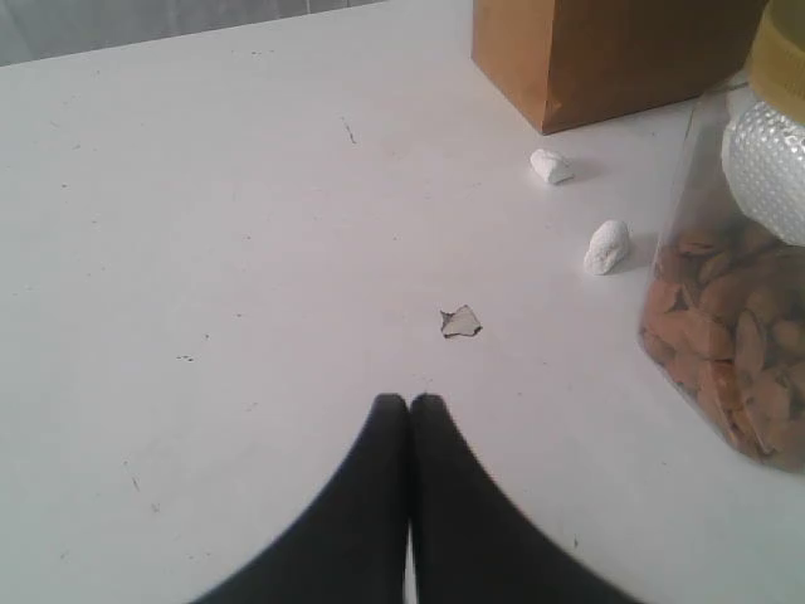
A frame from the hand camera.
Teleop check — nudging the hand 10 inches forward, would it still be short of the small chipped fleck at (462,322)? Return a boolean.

False

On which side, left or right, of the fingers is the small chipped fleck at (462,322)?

Right.

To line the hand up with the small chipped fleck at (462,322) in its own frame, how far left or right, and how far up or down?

Right 1.2 inches, then down 2.5 inches.

